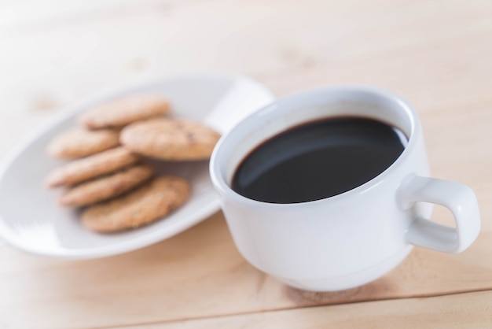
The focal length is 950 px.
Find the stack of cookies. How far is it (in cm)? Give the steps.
Location: (122, 164)
Opposite edges: (60, 197), (208, 127)
Apparent size = sqrt((208 - 60)^2 + (197 - 127)^2) = 164 px
True size ≈ 8.2 cm
Depth = focal length * true size / apparent size = 950 * 8.2 / 164 = 47.5 cm
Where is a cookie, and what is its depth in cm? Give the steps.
Location: (137, 205)
Opposite edges: (84, 224), (189, 186)
Apparent size = sqrt((189 - 84)^2 + (224 - 186)^2) = 112 px
True size ≈ 5.4 cm
Depth = focal length * true size / apparent size = 950 * 5.4 / 112 = 45.8 cm
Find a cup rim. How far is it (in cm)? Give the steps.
Location: (306, 95)
Opposite edges: (211, 171), (416, 116)
Apparent size = sqrt((416 - 211)^2 + (171 - 116)^2) = 212 px
True size ≈ 8.5 cm
Depth = focal length * true size / apparent size = 950 * 8.5 / 212 = 38.1 cm
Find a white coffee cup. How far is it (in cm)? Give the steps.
Location: (346, 216)
Opposite edges: (214, 185), (479, 213)
Apparent size = sqrt((479 - 214)^2 + (213 - 185)^2) = 266 px
True size ≈ 9.9 cm
Depth = focal length * true size / apparent size = 950 * 9.9 / 266 = 35.4 cm
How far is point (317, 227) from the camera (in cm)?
34.6
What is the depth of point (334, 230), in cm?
34.7
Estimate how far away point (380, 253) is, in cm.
35.5
